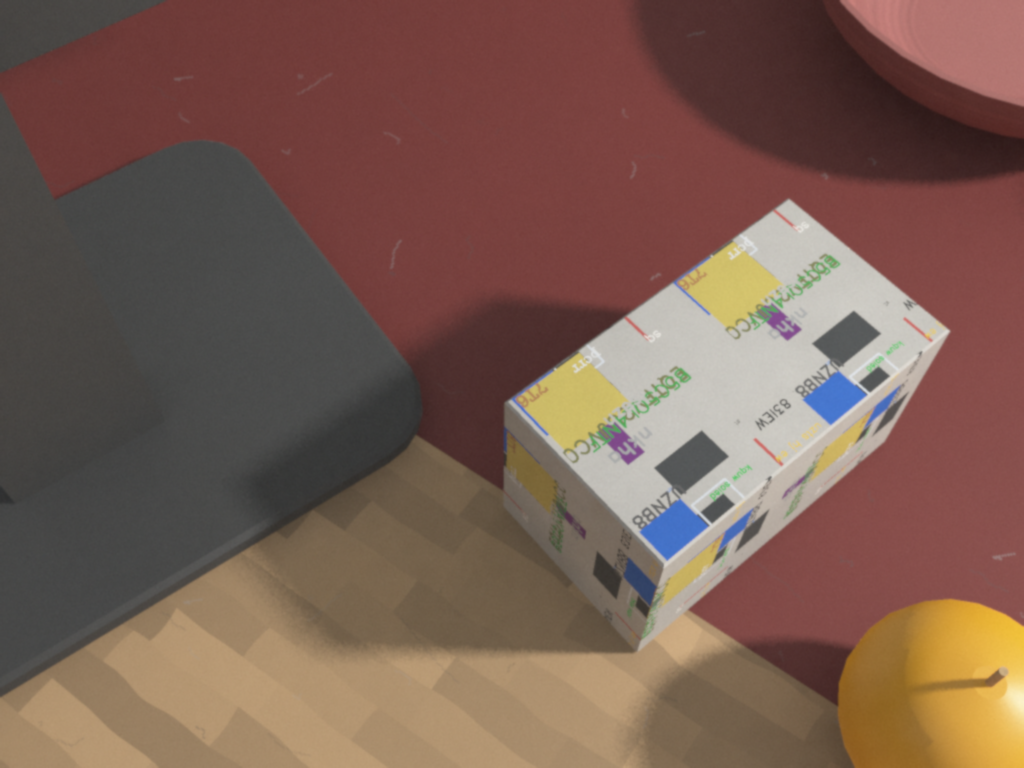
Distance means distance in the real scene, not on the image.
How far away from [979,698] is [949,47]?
31.5 cm

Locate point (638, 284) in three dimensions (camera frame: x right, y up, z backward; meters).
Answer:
(0.049, 0.038, -0.456)

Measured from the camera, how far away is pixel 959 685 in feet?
1.039

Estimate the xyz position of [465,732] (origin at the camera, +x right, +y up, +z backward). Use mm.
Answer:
(-14, -108, -367)

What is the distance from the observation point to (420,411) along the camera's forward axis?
41.8cm

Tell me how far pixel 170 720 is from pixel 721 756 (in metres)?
0.171

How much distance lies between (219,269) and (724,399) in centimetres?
20.4

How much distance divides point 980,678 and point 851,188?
0.752ft

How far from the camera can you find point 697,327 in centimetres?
35.8

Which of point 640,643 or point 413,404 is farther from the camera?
point 413,404

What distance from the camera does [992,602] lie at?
0.391m

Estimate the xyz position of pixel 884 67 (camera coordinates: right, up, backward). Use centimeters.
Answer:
(14.6, 12.4, -46.3)

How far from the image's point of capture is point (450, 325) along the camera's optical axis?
0.446 meters

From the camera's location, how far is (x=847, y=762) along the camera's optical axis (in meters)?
0.364

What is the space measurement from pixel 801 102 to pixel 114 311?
29.5cm

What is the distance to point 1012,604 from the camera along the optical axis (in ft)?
1.283

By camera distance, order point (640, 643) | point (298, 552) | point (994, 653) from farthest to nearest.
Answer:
point (298, 552) → point (640, 643) → point (994, 653)

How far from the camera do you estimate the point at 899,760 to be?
1.051 ft

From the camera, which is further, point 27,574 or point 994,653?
point 27,574

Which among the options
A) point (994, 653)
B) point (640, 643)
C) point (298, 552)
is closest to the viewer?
point (994, 653)

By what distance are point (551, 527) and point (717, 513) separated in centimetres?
6.8

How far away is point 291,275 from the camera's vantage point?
1.456 feet

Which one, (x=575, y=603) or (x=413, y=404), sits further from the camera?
(x=413, y=404)
